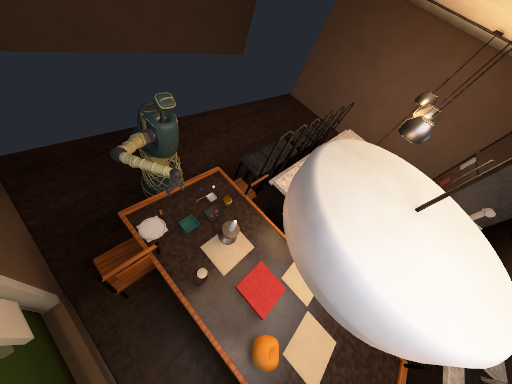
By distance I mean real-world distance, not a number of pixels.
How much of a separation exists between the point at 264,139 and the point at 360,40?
3576 mm

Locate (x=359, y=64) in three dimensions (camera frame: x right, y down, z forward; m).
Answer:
(2.752, -3.390, 5.049)

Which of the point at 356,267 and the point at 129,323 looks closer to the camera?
the point at 356,267

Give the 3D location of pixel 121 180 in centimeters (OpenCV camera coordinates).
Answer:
(-195.8, -16.7, 276.5)

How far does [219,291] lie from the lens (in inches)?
66.78

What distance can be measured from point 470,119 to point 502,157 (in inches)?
58.35

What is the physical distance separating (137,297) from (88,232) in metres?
0.99

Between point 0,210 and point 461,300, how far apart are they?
3.17 m

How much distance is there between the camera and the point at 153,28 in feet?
15.53

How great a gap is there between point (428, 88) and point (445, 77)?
1.009 ft

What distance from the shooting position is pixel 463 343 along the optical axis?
0.48 m

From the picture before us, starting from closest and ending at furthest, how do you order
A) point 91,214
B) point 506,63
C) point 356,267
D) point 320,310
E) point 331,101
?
point 356,267
point 320,310
point 91,214
point 506,63
point 331,101

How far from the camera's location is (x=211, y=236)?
196.4 centimetres

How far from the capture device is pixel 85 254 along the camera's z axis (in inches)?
83.68

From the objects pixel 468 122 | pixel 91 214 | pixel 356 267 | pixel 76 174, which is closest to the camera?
pixel 356 267

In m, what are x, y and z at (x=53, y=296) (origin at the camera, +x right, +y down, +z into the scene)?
(-1.773, 0.915, 1.663)

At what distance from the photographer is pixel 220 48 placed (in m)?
6.44

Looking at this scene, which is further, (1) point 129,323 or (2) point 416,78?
(2) point 416,78

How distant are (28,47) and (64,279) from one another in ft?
15.12

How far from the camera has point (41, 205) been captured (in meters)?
2.25

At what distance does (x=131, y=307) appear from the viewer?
1998 millimetres

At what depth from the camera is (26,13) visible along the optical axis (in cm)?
330.9

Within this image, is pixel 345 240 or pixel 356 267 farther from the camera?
pixel 345 240
